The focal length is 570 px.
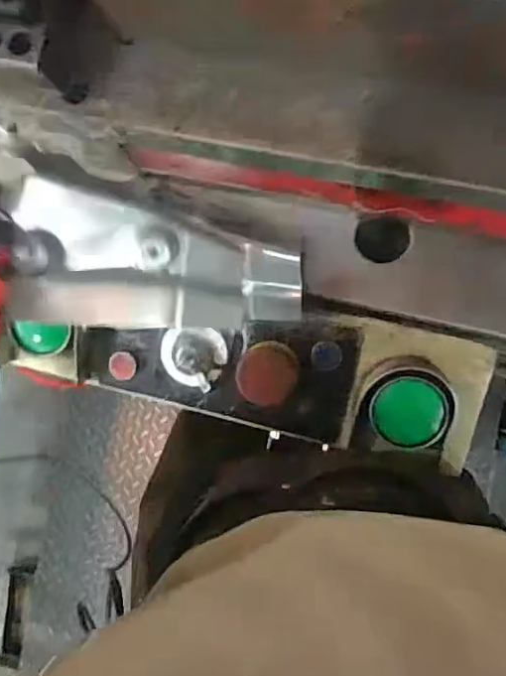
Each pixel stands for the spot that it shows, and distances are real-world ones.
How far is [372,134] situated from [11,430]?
1.541m

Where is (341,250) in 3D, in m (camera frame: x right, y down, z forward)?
(0.084, -0.082, 0.535)

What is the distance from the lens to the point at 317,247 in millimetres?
535

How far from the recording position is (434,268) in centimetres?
52.5

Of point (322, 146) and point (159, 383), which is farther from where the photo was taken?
point (159, 383)

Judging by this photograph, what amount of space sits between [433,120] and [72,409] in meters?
1.188

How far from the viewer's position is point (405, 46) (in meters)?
0.374

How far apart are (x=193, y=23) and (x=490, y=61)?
204 mm

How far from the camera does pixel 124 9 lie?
1.324 feet

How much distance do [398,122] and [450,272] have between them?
174 millimetres

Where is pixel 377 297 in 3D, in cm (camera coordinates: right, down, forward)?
(11.7, -3.8, 53.5)

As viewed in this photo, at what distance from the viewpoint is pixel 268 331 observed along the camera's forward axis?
1.810ft

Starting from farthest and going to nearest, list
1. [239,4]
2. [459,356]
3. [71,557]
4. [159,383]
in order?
[71,557] > [159,383] > [459,356] > [239,4]

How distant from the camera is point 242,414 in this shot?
0.583 m

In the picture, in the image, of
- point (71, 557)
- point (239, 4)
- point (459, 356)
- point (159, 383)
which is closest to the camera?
point (239, 4)

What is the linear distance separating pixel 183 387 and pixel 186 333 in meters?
0.058

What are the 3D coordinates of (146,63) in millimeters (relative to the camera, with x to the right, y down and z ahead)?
(-79, -205, 421)

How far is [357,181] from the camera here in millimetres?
453

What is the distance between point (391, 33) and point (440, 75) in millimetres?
43

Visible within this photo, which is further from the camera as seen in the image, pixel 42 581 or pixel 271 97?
pixel 42 581

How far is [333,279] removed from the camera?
0.537 metres

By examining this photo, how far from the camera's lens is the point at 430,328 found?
1.738 feet

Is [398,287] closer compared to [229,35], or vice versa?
[229,35]
